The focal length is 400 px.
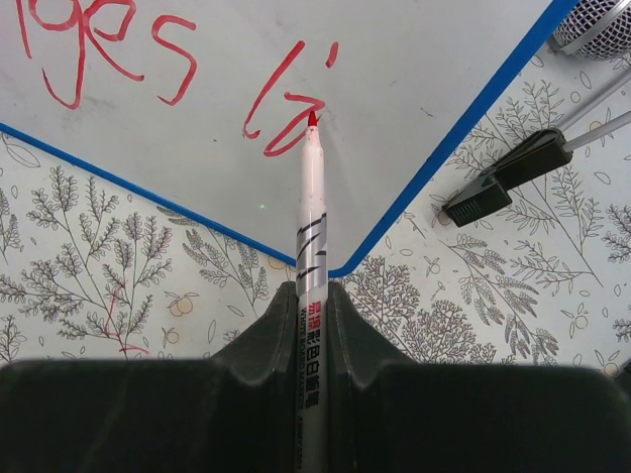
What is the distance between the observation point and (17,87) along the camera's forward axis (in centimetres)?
18.7

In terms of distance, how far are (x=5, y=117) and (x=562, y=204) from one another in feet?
1.023

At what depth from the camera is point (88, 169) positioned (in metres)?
0.220

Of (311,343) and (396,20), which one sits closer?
(311,343)

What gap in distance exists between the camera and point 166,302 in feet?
0.750

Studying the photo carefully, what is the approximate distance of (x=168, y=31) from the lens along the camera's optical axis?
0.147m

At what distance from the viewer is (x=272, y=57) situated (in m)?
0.143

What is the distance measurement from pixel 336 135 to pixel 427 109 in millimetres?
36

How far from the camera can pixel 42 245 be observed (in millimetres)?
224

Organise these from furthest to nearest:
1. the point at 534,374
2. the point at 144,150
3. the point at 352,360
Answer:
the point at 144,150 → the point at 352,360 → the point at 534,374

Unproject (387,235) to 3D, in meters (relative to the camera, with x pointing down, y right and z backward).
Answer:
(-0.001, 0.042, -0.231)

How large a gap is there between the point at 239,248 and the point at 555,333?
0.197m

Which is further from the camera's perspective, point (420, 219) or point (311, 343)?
point (420, 219)

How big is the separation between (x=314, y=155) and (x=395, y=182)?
47 mm

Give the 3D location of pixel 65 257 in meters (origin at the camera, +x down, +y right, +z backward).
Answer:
(0.012, -0.143, -0.225)

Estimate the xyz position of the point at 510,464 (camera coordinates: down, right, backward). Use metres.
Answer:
(0.016, 0.014, -0.027)

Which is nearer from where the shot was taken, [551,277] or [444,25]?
[444,25]

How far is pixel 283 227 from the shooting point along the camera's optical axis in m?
0.208

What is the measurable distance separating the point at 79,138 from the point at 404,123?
16.3cm

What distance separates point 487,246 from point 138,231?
20.2cm

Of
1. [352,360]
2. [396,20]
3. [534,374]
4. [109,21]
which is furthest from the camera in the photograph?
[109,21]

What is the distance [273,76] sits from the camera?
0.148 metres

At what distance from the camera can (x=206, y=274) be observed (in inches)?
8.99
